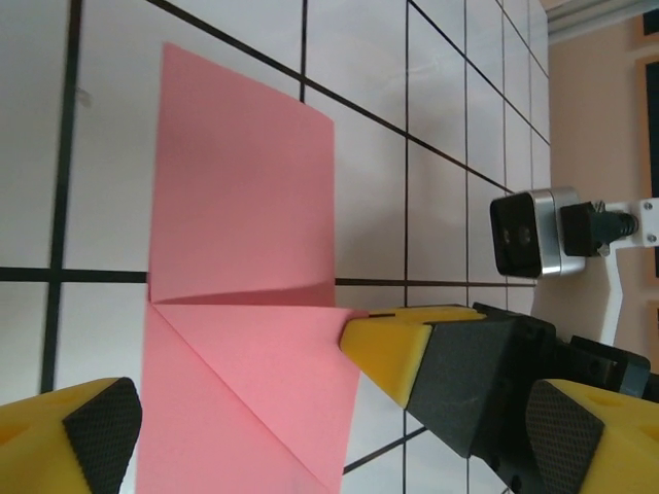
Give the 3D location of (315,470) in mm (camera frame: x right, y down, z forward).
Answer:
(-6, 108, 198)

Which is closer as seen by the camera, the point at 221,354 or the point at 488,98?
the point at 221,354

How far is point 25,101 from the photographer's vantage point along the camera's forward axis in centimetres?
11.6

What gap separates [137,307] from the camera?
0.452 feet

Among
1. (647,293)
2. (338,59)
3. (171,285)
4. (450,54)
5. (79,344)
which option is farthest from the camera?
(647,293)

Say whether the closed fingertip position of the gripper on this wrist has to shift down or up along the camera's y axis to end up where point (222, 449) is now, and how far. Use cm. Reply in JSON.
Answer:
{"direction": "down", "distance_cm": 4.5}

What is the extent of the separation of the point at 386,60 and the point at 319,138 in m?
0.09

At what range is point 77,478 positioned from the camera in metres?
0.07

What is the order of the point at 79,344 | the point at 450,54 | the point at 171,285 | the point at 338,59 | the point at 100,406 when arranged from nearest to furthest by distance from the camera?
the point at 100,406
the point at 79,344
the point at 171,285
the point at 338,59
the point at 450,54

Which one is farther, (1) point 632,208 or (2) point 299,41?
(2) point 299,41

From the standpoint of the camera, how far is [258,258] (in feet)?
0.58

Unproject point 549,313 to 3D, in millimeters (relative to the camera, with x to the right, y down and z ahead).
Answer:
(107, 31, 195)

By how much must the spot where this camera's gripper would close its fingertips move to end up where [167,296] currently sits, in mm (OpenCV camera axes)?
(-59, -17, 52)

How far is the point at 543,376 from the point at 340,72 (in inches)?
7.13

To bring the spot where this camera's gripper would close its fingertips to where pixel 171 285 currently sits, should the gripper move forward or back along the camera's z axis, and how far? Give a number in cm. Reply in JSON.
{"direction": "forward", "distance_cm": 5.3}

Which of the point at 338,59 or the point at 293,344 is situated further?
the point at 338,59

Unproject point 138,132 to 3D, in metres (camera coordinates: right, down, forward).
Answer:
(-0.065, -0.040, 0.140)

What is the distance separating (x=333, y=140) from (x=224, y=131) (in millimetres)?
69

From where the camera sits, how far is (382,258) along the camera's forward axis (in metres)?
0.25

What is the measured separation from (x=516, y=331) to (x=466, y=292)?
17.7cm

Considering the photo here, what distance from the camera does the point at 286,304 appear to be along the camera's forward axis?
0.19 meters

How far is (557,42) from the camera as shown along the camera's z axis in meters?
0.64

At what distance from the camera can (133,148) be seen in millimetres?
138

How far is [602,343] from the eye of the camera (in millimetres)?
172

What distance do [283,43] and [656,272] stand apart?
596mm

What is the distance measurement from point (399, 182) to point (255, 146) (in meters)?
0.12

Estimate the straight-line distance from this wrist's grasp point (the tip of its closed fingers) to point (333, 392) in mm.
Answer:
121
